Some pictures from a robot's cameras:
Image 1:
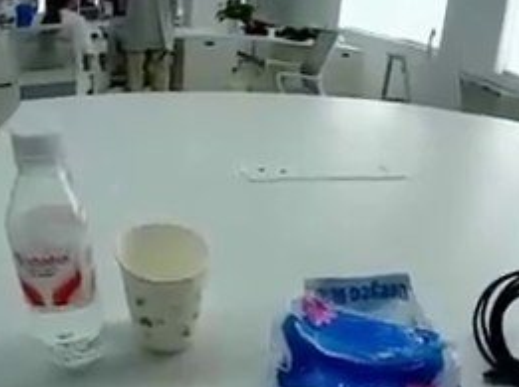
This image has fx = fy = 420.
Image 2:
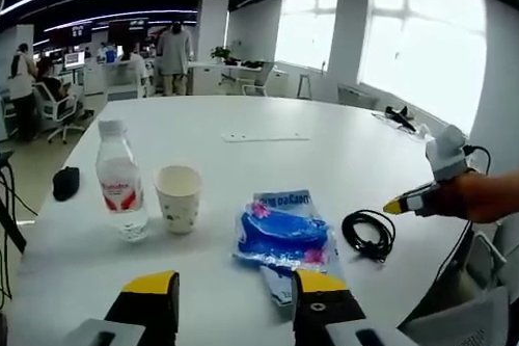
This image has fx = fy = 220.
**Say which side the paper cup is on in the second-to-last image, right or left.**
Left.

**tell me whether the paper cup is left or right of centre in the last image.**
Left.

